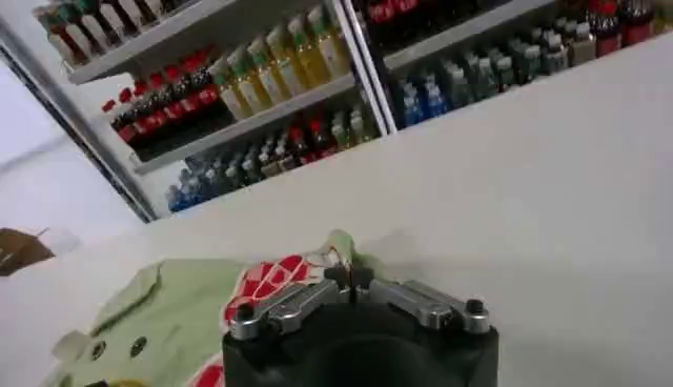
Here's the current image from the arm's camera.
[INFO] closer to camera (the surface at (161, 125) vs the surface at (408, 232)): the surface at (408, 232)
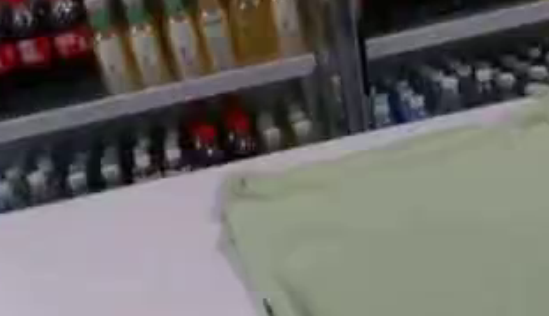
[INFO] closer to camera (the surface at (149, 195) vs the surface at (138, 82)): the surface at (149, 195)
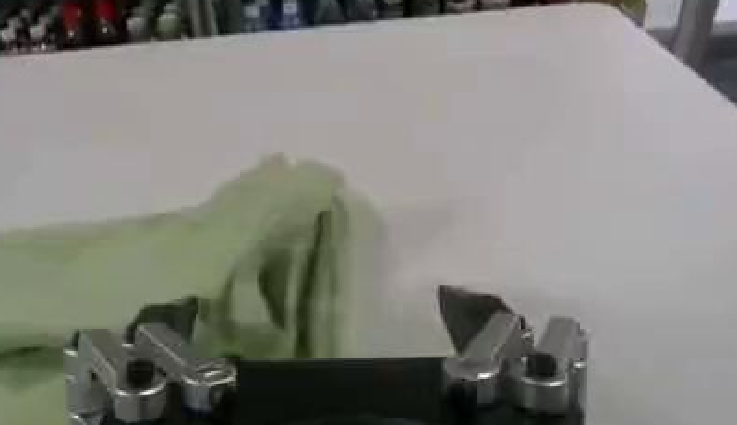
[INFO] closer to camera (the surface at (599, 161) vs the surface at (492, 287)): the surface at (492, 287)
